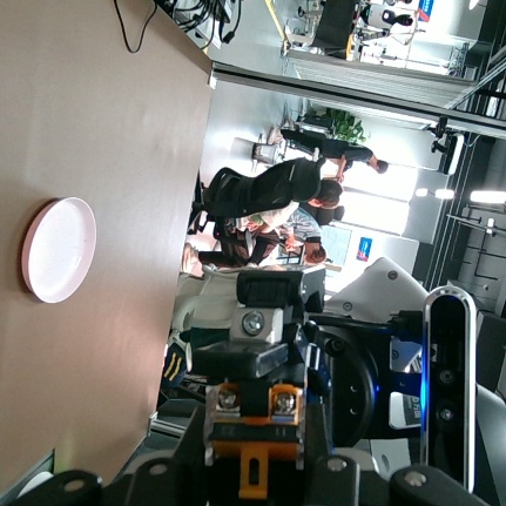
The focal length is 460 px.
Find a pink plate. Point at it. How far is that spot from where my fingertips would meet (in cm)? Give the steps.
Where the fingertips would meet: at (260, 430), depth ≈ 16.4 cm
Pink plate: at (59, 242), depth ≈ 77.1 cm
Forward = object depth - fingertip depth = 77.1 - 16.4 = 60.7 cm
Right of the fingertips ≈ -38.1 cm
Down from the fingertips ≈ -9.0 cm
Distance = √(forward² + right² + down²) = √(60.7² + (-38.1)² + (-9.0)²) = 72.2 cm
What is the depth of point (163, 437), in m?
1.514
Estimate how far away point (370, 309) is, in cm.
28.2
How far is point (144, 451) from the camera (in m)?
1.438
